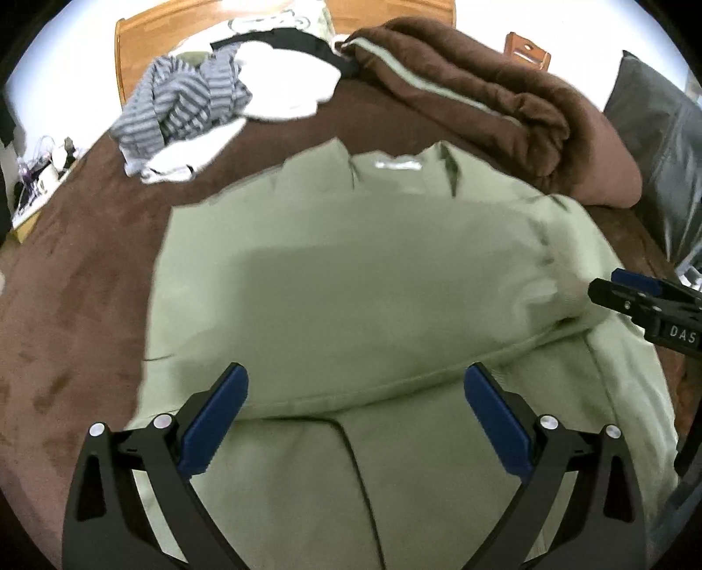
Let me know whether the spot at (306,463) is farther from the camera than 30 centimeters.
nope
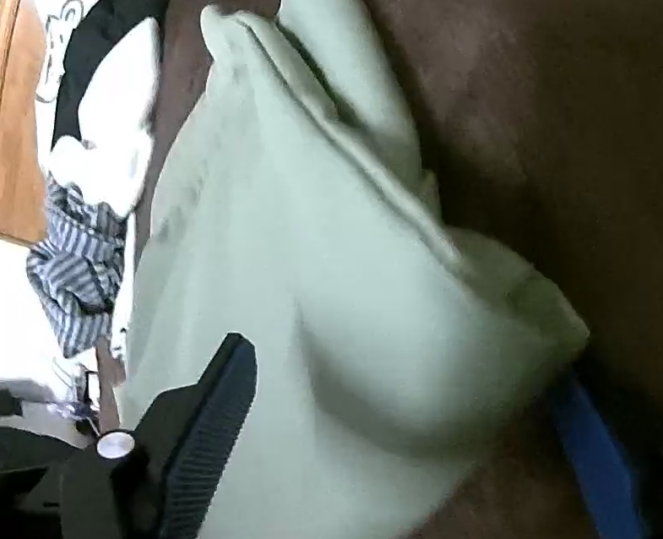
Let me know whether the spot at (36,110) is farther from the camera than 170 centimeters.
nope
